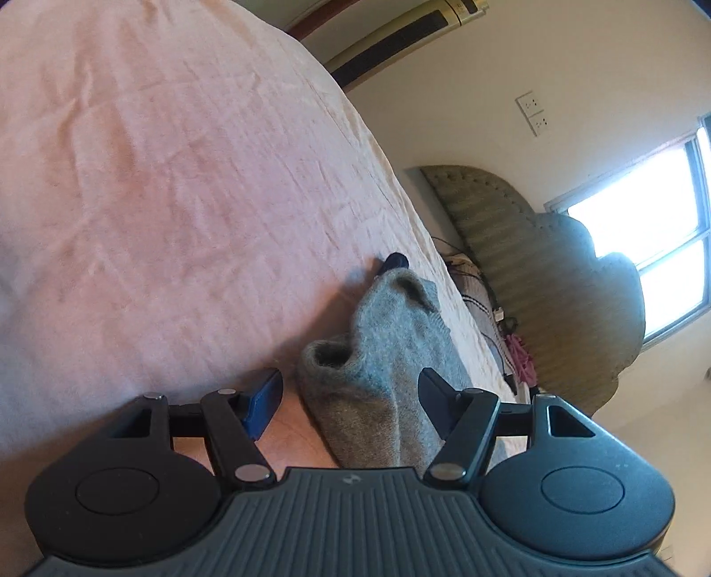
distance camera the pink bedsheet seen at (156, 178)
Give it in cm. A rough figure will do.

About 13 centimetres.

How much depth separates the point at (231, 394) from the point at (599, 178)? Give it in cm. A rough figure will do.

About 96 centimetres.

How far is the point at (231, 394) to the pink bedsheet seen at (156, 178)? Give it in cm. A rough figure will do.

About 11 centimetres.

